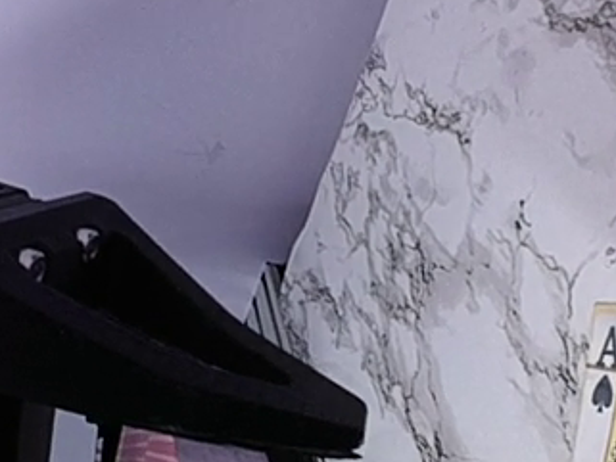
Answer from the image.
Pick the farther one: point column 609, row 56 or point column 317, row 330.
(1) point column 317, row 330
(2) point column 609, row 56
1
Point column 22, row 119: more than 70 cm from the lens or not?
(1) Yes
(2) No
2
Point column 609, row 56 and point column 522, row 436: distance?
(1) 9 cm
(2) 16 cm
2
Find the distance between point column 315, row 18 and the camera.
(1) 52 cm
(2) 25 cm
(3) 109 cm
1
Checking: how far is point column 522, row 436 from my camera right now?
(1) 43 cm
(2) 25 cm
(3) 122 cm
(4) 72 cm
2
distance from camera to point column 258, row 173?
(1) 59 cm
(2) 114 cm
1
